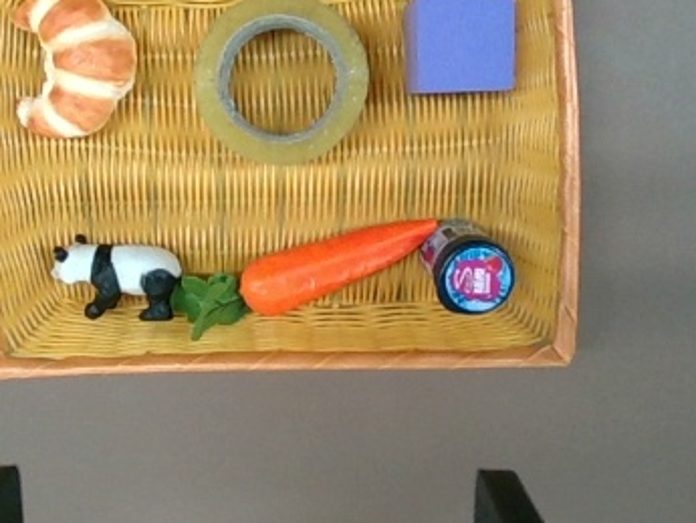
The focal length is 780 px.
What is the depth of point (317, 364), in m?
0.513
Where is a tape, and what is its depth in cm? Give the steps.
Location: (271, 11)
Opposite edges: (194, 78), (368, 78)
Size in pixels = 368 - 194 = 174 px
True size ≈ 11.1 cm
Depth = focal length * true size / size in pixels = 780 * 11.1 / 174 = 49.8 cm
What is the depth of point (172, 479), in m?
0.593
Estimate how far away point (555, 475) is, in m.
0.592
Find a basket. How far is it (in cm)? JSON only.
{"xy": [489, 160], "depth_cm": 55.4}
